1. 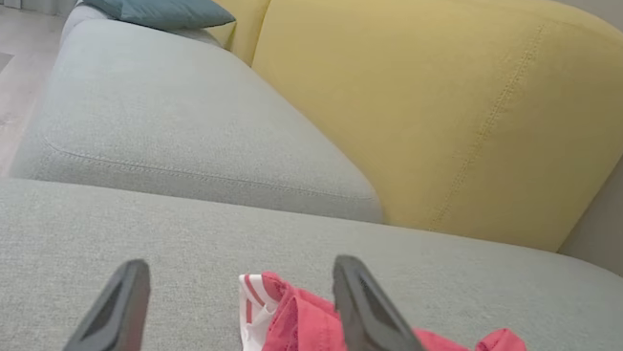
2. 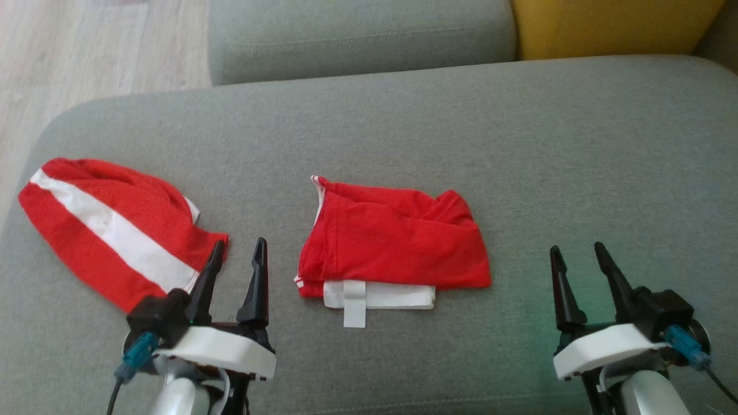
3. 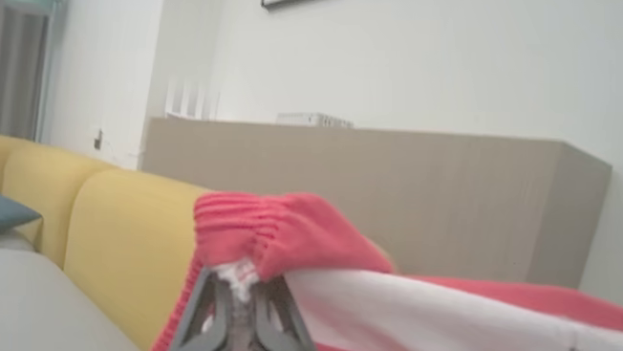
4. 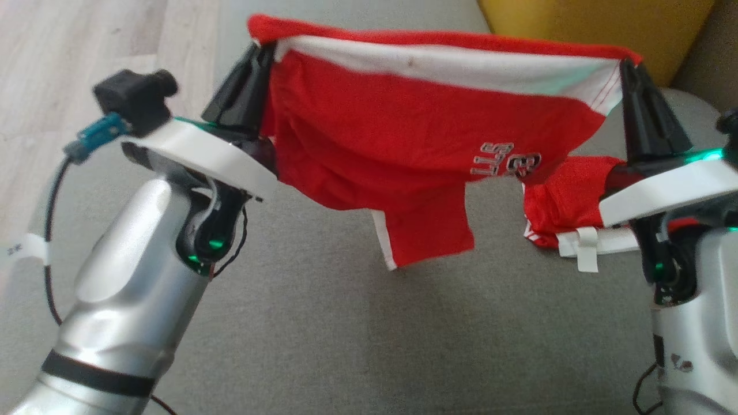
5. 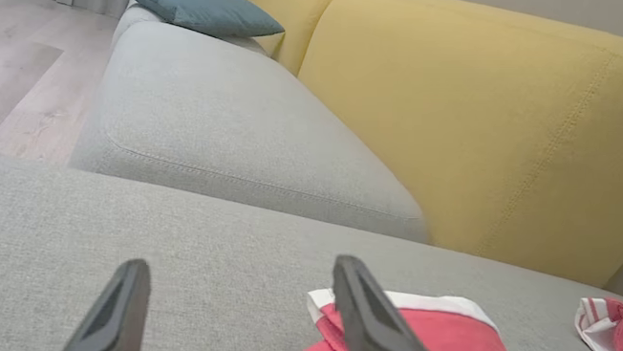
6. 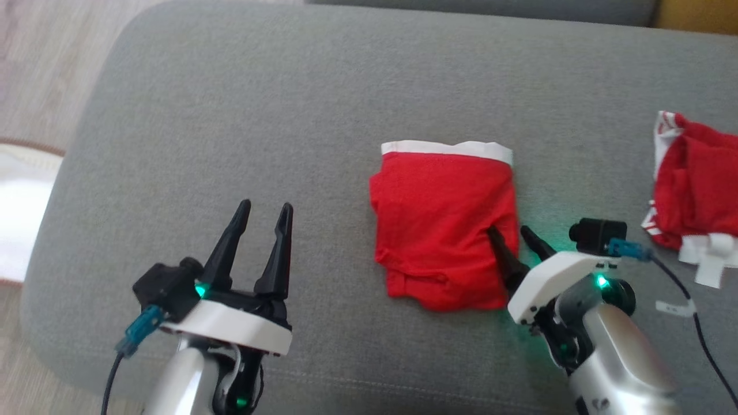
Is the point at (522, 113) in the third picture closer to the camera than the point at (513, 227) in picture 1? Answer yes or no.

no

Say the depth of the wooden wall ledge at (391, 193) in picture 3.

98.6 centimeters

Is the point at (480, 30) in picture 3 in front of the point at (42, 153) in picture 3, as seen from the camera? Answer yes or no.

yes

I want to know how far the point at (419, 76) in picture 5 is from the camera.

102.6 centimeters

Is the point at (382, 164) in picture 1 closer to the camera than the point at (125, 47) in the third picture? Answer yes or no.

yes

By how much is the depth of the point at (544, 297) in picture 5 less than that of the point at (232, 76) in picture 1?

60.5 centimeters

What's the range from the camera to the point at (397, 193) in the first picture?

83.1 centimeters

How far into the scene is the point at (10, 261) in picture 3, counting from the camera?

122.1 centimeters

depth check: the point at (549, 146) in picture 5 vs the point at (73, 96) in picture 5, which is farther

the point at (73, 96) in picture 5

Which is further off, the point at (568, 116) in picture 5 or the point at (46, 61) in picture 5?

the point at (46, 61) in picture 5

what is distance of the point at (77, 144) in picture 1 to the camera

57.5 centimeters

